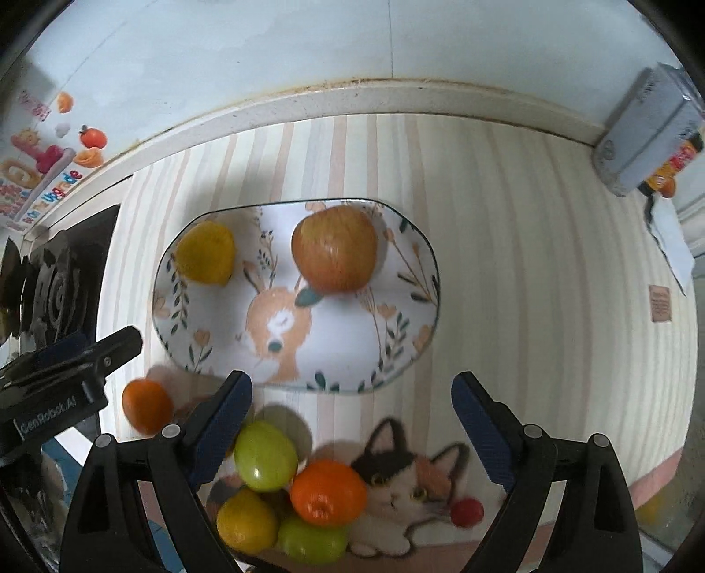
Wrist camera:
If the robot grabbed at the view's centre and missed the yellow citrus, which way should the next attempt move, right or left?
left
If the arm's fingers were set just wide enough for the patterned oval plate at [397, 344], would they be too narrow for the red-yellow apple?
no
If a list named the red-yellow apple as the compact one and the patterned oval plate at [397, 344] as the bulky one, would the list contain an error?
no
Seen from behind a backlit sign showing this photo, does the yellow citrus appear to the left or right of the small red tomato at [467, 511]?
right
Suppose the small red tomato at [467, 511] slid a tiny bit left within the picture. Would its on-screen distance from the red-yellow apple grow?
no
